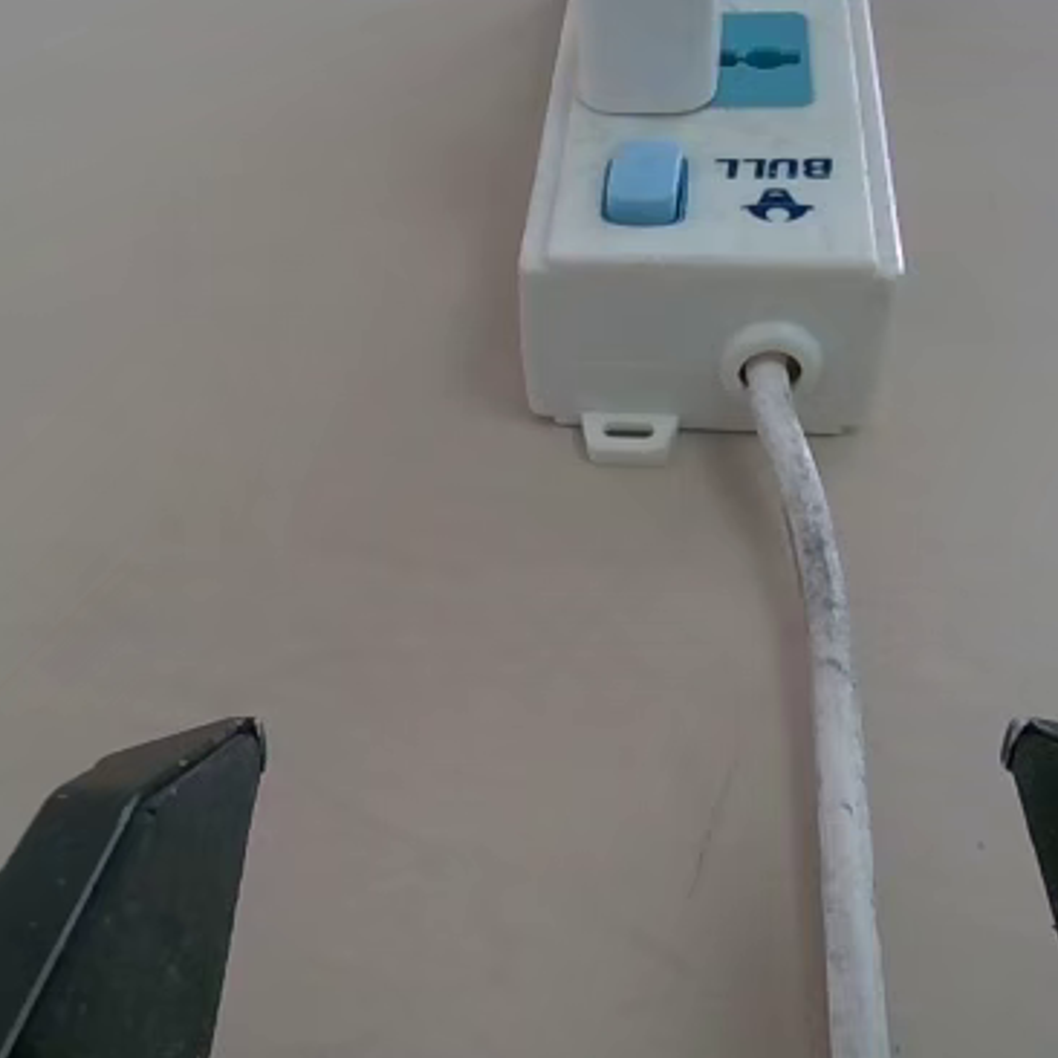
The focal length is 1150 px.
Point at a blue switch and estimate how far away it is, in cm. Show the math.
Position in the image: (646, 183)
Endpoints: (605, 183), (686, 183)
Size in the image = 686 − 605 = 81 px
Real size ≈ 1.2 cm
Depth = focal length × real size ÷ size in the image = 1150 × 1.2 ÷ 81 = 17.0 cm
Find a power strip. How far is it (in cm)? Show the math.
Position in the image: (715, 235)
Endpoints: (524, 240), (891, 191)
Size in the image = √((891 − 524)² + (240 − 191)²) = 370 px
Real size ≈ 5.7 cm
Depth = focal length × real size ÷ size in the image = 1150 × 5.7 ÷ 370 = 17.7 cm
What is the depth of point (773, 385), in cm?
17.4
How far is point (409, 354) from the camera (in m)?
0.206
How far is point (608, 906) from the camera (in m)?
0.149
